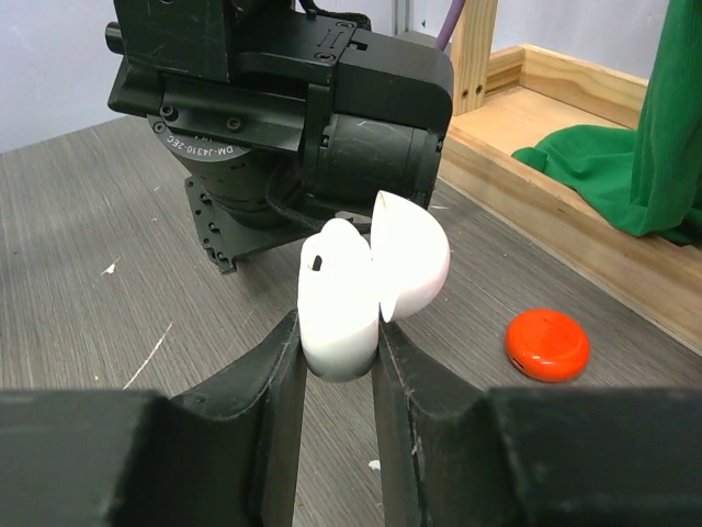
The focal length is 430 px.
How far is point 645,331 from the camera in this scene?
0.933 ft

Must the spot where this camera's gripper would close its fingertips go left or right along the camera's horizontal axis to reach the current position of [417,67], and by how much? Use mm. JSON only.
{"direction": "right", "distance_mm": 28}

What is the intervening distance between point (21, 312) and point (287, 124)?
0.31m

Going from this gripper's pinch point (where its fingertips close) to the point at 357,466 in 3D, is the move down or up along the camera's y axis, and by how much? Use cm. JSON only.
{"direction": "down", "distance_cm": 9.1}

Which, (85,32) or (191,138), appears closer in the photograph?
(191,138)

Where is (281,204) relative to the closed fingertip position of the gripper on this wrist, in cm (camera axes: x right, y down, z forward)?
(-2.9, -4.9, 5.9)

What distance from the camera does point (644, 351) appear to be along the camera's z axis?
27.3 cm

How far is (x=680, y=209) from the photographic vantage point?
0.24 metres

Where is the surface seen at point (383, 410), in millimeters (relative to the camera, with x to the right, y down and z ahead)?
(9, 32, 96)

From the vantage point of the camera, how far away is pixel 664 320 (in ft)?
0.92

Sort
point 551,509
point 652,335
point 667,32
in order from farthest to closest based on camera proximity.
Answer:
1. point 652,335
2. point 667,32
3. point 551,509

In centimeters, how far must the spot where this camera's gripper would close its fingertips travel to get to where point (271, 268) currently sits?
21.4

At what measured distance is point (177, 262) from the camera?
14.47 inches

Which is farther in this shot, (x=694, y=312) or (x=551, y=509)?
(x=694, y=312)

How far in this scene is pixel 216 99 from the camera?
0.539ft

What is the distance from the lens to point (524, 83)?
55.1cm

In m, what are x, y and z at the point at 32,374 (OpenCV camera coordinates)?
(-0.216, 0.074, 0.295)

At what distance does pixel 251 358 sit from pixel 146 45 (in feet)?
0.35

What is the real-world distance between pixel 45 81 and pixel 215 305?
47.6cm

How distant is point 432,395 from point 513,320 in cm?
22.7

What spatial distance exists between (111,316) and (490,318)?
28.3 centimetres

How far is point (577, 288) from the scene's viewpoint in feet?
1.03

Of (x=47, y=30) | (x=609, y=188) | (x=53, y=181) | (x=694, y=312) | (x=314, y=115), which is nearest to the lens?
(x=314, y=115)

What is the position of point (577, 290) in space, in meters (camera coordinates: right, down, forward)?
(0.170, 0.016, 0.314)

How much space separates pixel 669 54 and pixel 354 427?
25.4cm

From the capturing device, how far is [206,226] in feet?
0.89

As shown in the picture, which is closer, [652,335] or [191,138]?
[191,138]
